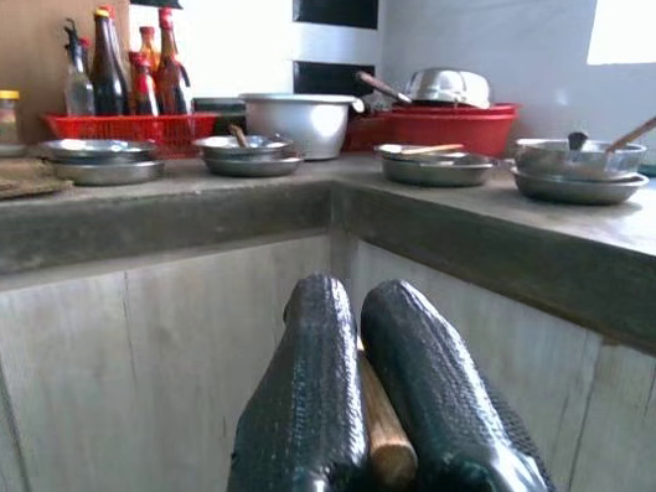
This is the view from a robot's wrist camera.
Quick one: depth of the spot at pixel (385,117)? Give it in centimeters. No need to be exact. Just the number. 114
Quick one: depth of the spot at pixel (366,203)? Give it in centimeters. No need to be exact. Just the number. 70
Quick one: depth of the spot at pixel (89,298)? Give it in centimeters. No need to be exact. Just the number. 60
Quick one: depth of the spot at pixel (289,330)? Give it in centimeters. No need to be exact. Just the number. 8
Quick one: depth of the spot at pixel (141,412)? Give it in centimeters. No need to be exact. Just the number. 67
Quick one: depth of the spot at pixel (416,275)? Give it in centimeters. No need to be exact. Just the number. 66
